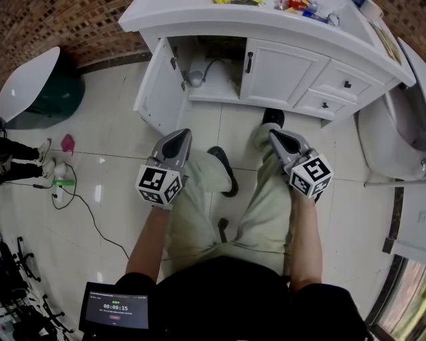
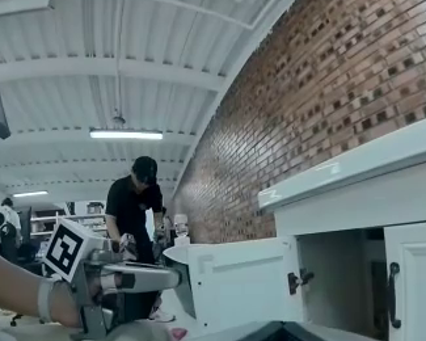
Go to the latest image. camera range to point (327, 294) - 0.5 m
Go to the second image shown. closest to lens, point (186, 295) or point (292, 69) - Point (292, 69)
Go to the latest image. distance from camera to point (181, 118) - 3.8 m
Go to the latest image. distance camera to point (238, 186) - 2.0 m
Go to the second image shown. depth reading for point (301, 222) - 0.5 m
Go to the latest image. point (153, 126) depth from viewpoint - 4.0 m
